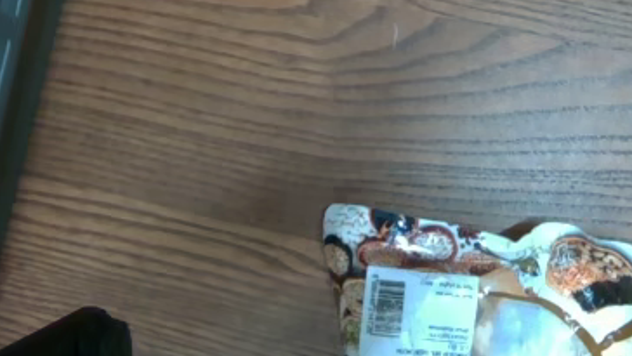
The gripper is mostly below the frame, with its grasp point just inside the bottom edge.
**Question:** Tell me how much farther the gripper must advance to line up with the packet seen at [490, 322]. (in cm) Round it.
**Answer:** I'd say 12 centimetres.

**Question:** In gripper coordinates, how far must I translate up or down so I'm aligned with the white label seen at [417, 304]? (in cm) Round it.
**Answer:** The gripper should go 10 centimetres down.

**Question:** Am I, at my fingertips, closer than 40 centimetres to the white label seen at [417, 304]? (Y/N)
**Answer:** Y

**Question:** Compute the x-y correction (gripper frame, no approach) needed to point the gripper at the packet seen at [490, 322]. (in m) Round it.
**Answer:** You'd move 0.04 metres right and 0.11 metres down.

